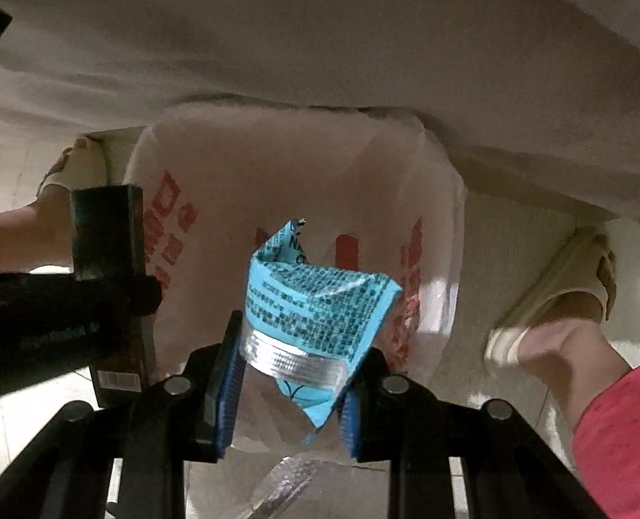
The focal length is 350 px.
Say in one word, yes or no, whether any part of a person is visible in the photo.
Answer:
Yes
camera to the bag at 289,168 distance pls
Answer:
0.289m from the camera.
Tell me the distance from the viewpoint to point 242,355.
Answer:
I'd say 0.094m.
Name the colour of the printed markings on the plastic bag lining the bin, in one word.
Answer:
Red
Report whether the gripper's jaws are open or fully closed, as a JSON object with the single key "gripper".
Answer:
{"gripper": "open"}
Guess how far point 558,271 is from the lens.
Answer:
0.377m from the camera.
How far apart are point 413,389 and the bag at 289,168 in real space, point to point?
Answer:
Roughly 0.242m in a straight line.
